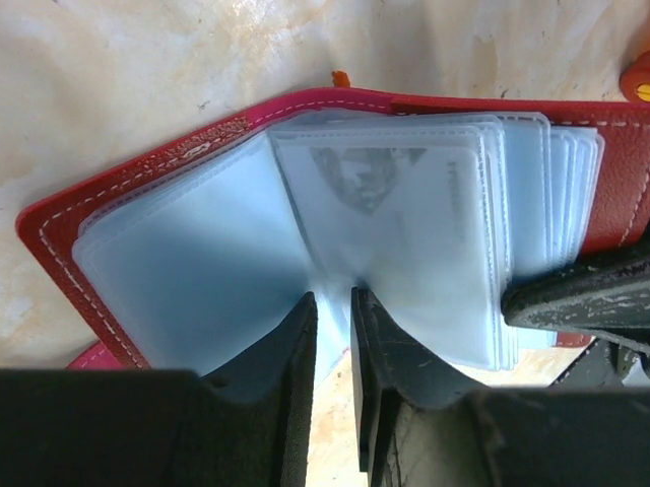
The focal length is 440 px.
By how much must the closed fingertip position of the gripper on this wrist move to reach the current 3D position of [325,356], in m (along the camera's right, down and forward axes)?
(-0.004, 0.020, 0.003)

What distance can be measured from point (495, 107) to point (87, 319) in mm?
111

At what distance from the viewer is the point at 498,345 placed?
0.131 meters

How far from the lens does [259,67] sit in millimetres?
112

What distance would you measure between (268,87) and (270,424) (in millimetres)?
82

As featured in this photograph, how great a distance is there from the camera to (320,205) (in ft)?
0.399

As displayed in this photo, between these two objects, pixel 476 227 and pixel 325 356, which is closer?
pixel 476 227

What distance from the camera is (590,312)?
0.378ft

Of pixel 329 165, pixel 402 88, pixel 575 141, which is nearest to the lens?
pixel 575 141

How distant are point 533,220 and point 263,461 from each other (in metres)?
0.081

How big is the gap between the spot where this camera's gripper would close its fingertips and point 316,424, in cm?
7.6

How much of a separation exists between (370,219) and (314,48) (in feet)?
0.158

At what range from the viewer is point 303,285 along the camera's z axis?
0.137 m

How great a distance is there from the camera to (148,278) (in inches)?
4.17

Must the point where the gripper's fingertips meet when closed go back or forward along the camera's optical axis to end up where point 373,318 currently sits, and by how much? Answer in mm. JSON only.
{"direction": "back", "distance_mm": 29}

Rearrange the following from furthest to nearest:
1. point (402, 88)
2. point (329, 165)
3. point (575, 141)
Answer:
1. point (402, 88)
2. point (329, 165)
3. point (575, 141)

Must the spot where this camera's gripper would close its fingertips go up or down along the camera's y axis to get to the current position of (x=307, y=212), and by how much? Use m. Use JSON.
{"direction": "up", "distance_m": 0.028}

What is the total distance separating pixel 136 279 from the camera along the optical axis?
10.4cm

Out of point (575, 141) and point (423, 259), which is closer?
point (575, 141)

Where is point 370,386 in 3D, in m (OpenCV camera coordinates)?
(0.009, 0.030, 0.091)

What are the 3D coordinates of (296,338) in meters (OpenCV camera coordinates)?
(-0.007, 0.023, 0.105)

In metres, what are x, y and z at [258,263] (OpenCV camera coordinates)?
(-0.019, 0.006, 0.124)

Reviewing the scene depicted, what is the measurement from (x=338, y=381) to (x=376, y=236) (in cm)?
9.0

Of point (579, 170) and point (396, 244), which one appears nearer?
point (579, 170)

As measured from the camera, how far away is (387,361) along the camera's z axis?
0.092 meters

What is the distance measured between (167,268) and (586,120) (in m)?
0.101

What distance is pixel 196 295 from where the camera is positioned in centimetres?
11.5
